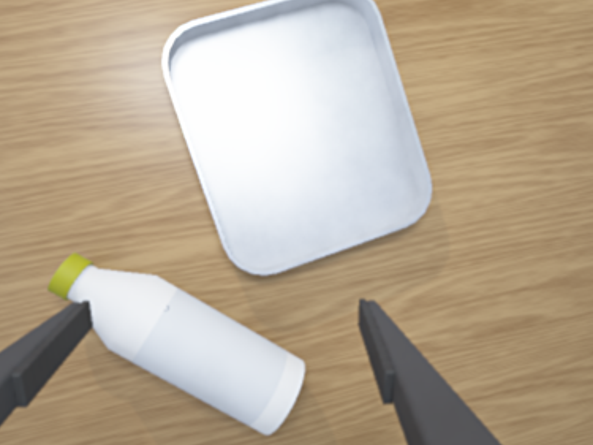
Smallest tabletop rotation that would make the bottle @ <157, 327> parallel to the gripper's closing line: 32 degrees
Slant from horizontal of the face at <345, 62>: 0 degrees
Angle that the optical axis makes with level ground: 81 degrees
